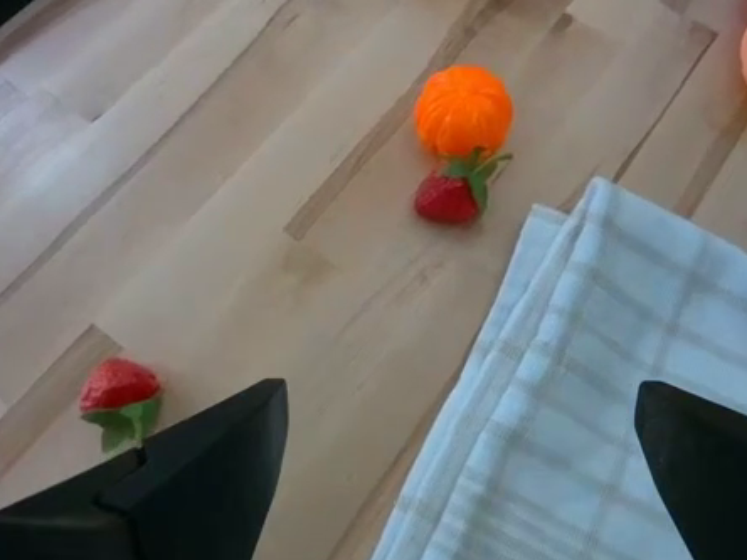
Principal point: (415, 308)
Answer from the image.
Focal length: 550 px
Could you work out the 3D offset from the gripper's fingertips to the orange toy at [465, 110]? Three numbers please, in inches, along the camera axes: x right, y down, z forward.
(0.6, -4.7, 6.6)
